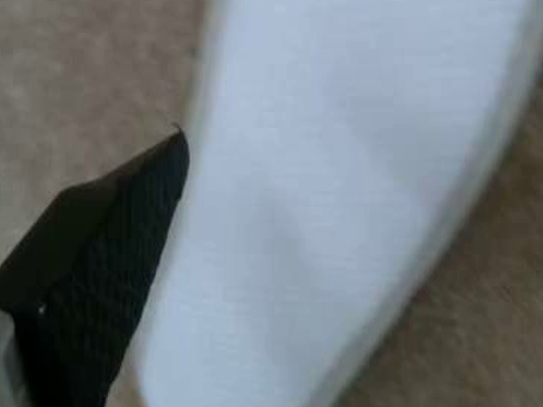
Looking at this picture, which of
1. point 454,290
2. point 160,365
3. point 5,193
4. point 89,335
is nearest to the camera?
point 89,335

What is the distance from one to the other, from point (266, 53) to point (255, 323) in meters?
0.100

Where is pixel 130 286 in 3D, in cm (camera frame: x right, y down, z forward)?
(-2.7, 1.2, 10.2)

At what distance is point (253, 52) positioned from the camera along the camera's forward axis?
24.1cm

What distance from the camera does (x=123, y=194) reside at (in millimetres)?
99

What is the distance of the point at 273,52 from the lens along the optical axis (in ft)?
0.772

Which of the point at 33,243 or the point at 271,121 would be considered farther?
the point at 271,121

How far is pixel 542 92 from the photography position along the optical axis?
7.33 inches

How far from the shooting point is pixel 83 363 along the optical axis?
0.289 ft

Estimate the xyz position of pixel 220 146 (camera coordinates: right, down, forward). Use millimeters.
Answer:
(-25, -22, 253)

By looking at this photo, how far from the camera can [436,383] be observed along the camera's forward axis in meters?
0.216

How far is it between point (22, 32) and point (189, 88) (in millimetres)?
144

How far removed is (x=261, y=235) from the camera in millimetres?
242

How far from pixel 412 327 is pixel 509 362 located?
1.72 inches

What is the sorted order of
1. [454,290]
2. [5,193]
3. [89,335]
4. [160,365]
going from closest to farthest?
[89,335] < [454,290] < [160,365] < [5,193]

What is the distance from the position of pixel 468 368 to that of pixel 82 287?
0.175m

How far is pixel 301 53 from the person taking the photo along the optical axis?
0.744ft

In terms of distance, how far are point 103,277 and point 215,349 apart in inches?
6.79

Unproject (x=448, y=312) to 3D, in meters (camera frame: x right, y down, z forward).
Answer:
(0.080, 0.037, 0.212)

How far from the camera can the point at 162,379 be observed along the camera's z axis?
0.906 ft

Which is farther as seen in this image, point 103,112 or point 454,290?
point 103,112

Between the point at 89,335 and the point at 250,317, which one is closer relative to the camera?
the point at 89,335

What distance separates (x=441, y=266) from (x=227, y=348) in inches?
4.41
